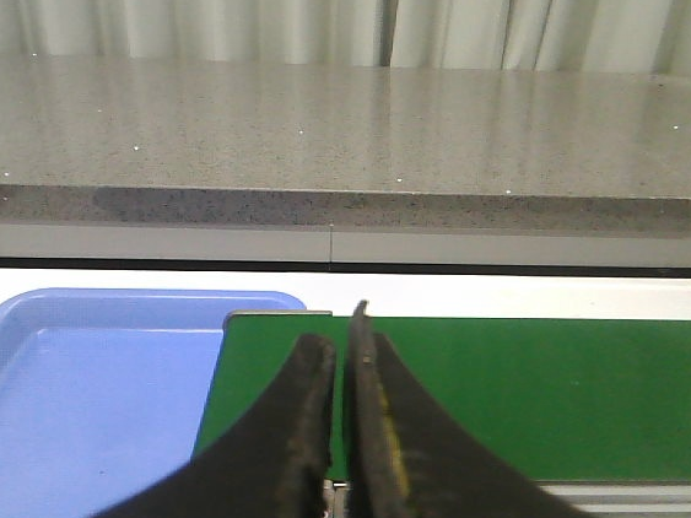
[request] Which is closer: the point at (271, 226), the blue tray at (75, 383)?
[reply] the blue tray at (75, 383)
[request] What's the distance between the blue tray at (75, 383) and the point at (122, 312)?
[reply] roughly 7.6 cm
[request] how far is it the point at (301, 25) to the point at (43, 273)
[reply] roughly 67.3 cm
